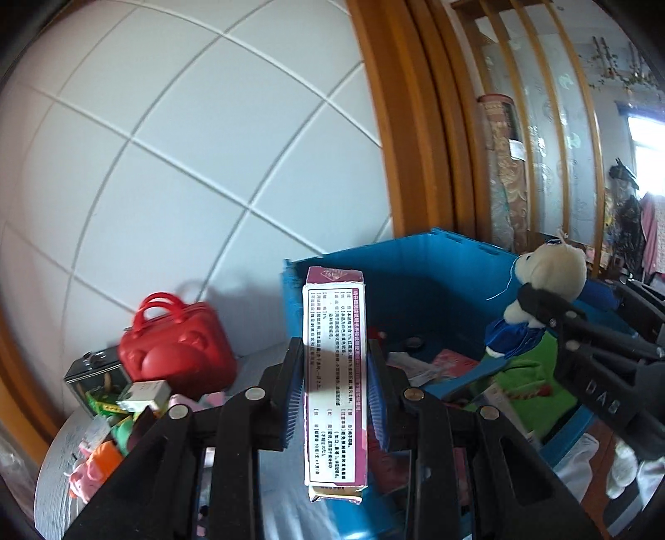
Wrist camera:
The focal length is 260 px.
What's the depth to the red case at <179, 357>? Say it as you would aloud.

Five hundred eight millimetres.

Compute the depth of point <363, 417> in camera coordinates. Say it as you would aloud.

Ninety-nine millimetres.

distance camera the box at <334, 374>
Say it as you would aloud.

One hundred six millimetres.

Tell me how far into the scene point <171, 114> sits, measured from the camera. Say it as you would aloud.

Four hundred seventy-eight millimetres.

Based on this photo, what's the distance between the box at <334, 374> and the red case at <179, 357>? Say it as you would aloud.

Five hundred fifty-eight millimetres.

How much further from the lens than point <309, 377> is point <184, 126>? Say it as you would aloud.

Four hundred two millimetres.

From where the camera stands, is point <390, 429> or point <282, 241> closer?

Point <390, 429>.

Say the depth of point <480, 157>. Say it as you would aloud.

Eight hundred millimetres.

